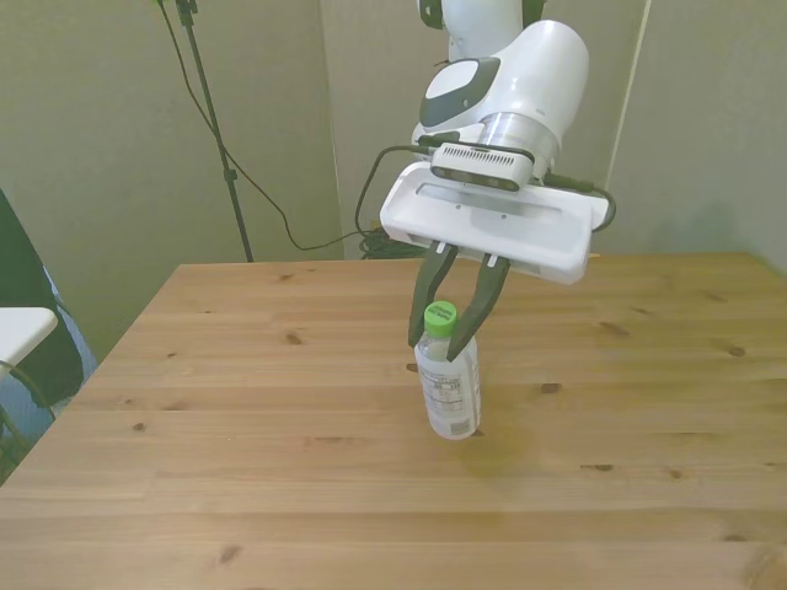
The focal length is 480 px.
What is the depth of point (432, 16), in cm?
80.4
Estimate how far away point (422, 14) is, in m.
0.81
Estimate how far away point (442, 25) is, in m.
0.82
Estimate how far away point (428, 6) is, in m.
0.79
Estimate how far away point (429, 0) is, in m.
0.78
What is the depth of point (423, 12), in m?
0.81
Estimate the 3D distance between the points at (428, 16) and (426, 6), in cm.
1.5
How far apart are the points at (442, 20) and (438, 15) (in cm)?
1.3
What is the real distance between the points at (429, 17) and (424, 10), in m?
0.01
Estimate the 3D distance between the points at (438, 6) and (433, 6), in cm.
0.9
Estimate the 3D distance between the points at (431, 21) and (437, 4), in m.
0.04
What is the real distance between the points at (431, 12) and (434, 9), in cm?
1.1
